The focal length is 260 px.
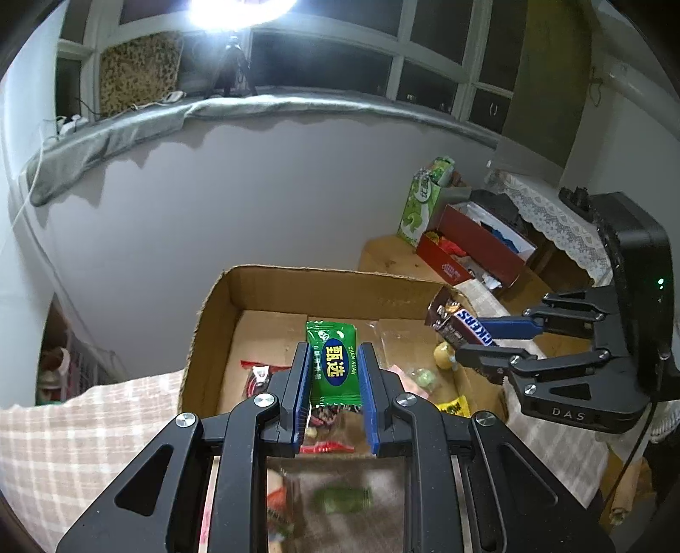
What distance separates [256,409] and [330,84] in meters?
1.487

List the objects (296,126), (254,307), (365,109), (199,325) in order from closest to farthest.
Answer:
1. (199,325)
2. (254,307)
3. (296,126)
4. (365,109)

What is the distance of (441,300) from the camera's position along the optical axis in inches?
7.22

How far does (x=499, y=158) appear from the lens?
845 millimetres

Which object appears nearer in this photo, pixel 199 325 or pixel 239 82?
pixel 199 325

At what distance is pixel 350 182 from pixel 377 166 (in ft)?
0.306

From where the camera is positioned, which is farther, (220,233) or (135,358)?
(135,358)

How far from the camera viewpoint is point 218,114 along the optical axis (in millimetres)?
393

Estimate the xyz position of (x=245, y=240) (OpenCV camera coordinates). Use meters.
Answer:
(-0.225, -0.106, 0.621)

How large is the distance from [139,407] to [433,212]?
842mm

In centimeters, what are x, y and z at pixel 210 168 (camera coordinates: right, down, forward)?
(-25.8, -23.7, 46.2)

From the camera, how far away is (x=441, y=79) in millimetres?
1301

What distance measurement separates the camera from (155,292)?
0.563 metres

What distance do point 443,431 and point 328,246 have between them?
741 millimetres

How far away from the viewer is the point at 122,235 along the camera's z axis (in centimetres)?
43.1

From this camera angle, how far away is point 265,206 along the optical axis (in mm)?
590

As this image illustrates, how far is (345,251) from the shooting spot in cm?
84.1

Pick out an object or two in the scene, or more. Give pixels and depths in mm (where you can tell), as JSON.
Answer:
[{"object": "open cardboard box", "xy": [213, 306], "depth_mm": 219}, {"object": "green candy packet", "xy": [332, 366], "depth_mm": 115}, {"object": "checked tablecloth", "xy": [85, 426]}]
